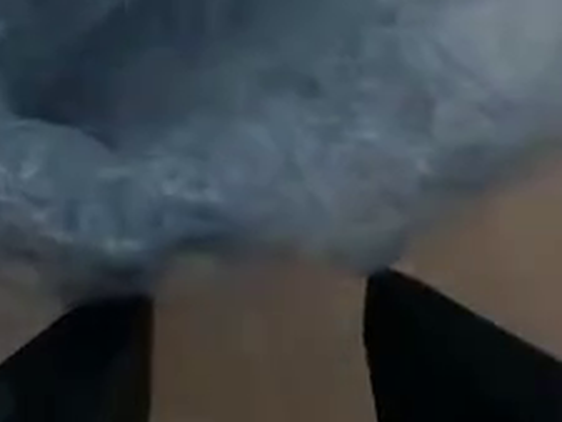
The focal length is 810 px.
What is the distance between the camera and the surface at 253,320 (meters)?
0.195

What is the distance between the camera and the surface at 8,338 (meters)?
0.172

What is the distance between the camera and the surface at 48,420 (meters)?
0.064

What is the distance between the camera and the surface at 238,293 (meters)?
0.195

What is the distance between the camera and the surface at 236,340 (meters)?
0.193

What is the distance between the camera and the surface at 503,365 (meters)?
0.081

